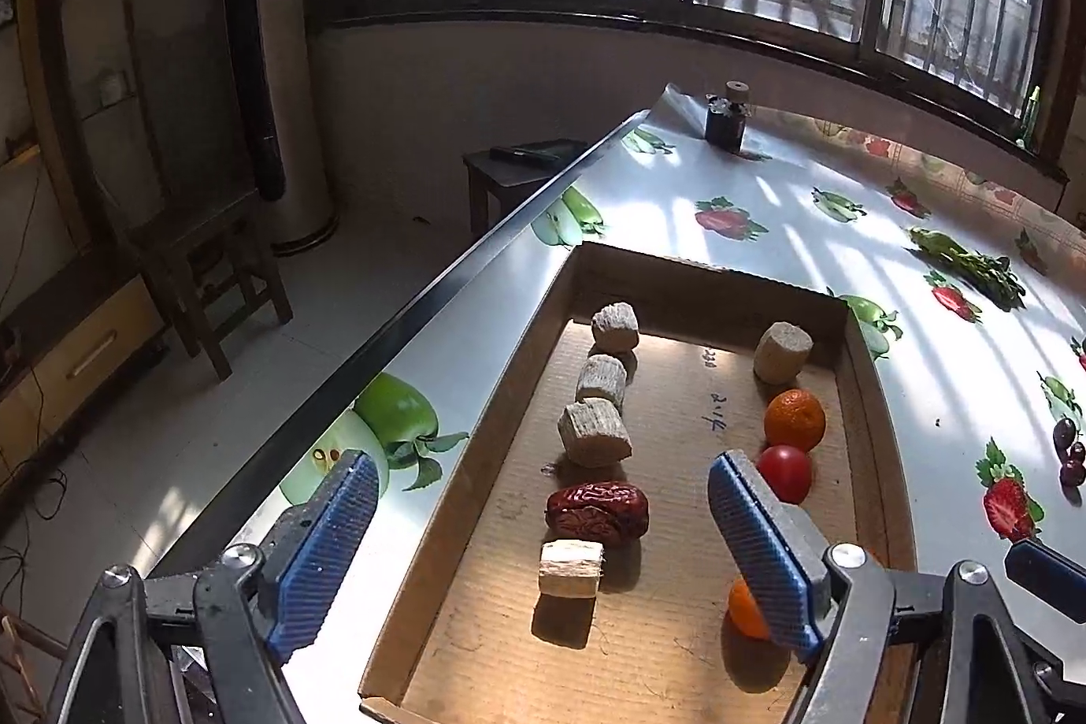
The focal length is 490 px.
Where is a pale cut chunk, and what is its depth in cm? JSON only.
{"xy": [591, 429], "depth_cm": 21.6}
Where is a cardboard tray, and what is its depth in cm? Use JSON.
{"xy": [639, 688], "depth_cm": 14.8}
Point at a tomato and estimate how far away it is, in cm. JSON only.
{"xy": [783, 465], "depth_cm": 20.2}
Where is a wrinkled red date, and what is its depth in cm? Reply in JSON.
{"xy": [600, 511], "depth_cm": 18.9}
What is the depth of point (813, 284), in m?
0.370
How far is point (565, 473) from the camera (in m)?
0.231
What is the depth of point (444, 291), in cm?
31.3
